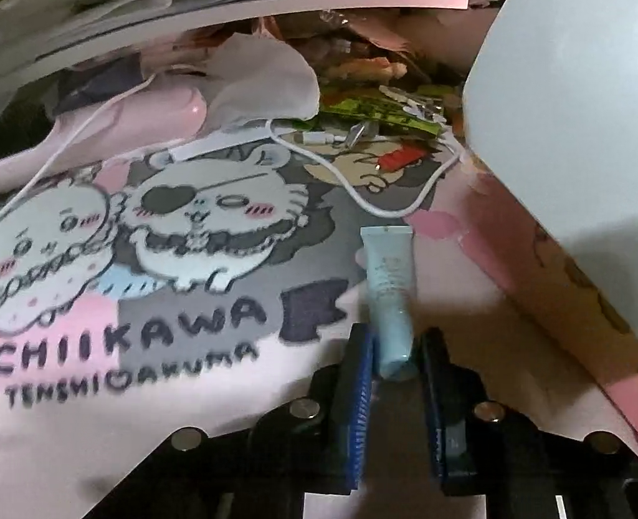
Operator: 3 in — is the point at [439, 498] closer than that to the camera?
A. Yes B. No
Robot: B
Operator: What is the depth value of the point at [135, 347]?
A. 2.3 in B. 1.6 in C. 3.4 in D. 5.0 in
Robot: D
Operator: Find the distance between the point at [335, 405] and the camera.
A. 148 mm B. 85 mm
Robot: B
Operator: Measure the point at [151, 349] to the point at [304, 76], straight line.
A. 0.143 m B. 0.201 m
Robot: B
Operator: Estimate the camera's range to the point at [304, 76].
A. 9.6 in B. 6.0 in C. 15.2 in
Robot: A
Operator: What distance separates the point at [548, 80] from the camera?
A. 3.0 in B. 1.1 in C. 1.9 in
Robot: A
